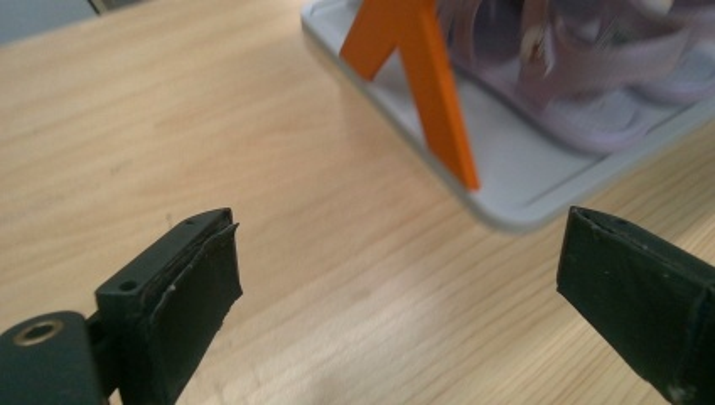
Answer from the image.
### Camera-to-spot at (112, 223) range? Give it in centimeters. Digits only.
20.8

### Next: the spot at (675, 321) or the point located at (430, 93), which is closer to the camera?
spot at (675, 321)

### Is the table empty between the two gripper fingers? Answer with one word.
Yes

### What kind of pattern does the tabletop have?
The tabletop has a light wood-grain pattern with fine streaks.

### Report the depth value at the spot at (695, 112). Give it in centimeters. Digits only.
21.8

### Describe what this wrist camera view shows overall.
Two dark gripper fingers reach in from the lower left and right over a light wooden surface. Toward the upper right is a grey tray holding pale purple footwear with straps, and an orange angled object stands near the tray's left side.

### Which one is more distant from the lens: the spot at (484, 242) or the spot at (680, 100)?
spot at (680, 100)

